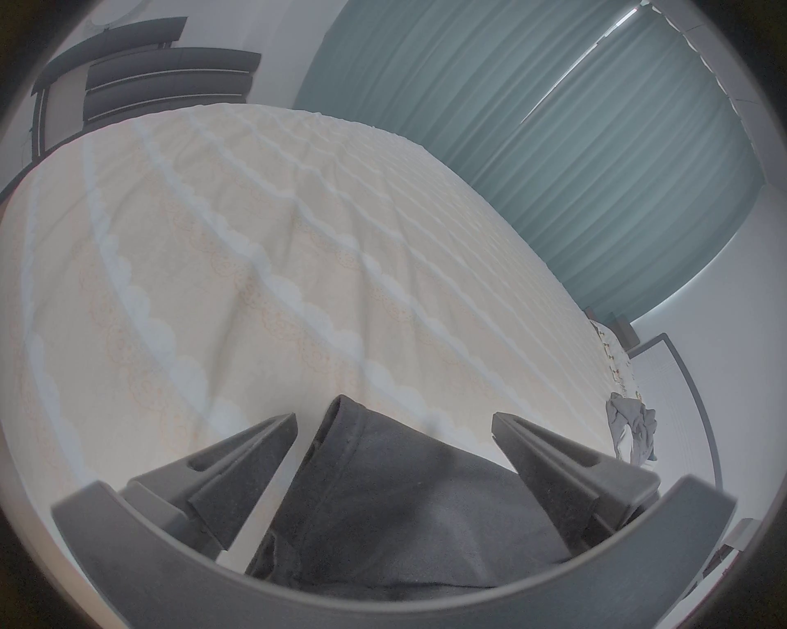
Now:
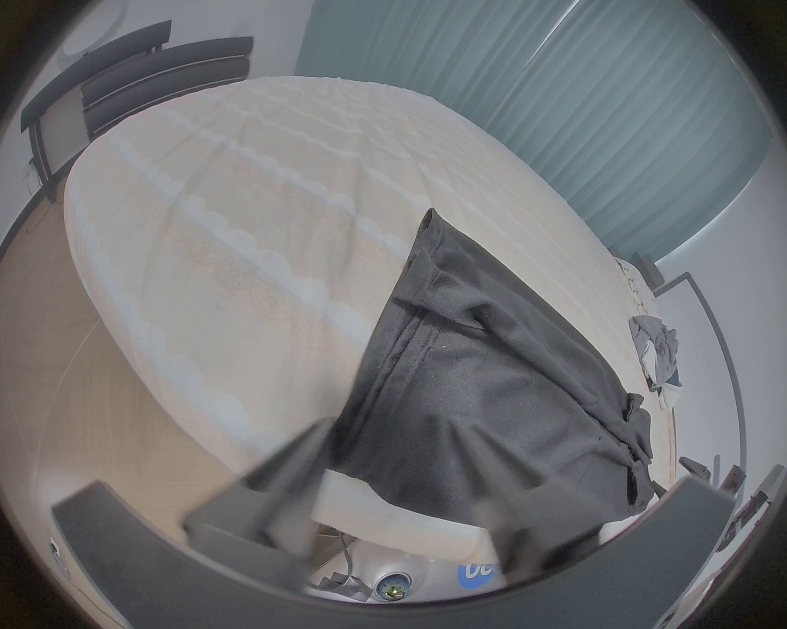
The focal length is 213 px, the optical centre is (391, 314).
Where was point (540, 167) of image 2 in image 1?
[522, 227]
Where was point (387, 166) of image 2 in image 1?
[306, 268]
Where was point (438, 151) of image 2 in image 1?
[407, 223]
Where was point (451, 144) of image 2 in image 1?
[427, 210]
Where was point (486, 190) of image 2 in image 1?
[462, 282]
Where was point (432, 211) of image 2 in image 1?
[339, 404]
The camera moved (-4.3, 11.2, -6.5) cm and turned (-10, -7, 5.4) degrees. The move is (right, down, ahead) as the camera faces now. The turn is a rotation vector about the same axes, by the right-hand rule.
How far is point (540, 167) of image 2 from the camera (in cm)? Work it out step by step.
Match in image 1: (522, 227)
Lens distortion: too large to triangulate
Estimated depth ≈ 105.5 cm
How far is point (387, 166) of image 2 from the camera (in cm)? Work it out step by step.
Match in image 1: (306, 268)
Lens distortion: too large to triangulate
Estimated depth ≈ 21.0 cm
